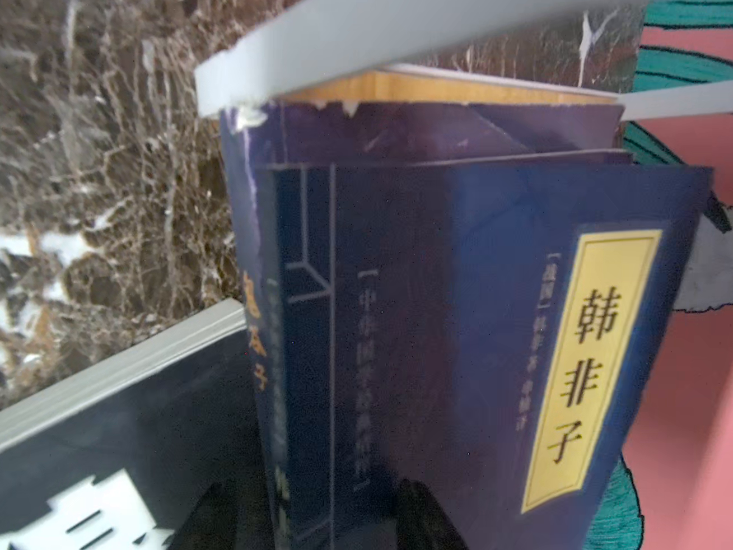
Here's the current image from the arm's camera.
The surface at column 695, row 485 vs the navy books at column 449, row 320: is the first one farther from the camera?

Yes.

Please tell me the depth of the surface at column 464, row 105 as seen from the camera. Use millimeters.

~109 millimeters.

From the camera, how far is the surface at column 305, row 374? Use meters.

~0.073 meters.

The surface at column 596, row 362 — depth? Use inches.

~5.0 inches.

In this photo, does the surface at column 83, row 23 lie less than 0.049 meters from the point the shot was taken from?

No.

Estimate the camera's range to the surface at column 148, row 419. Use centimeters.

~9.4 centimeters.

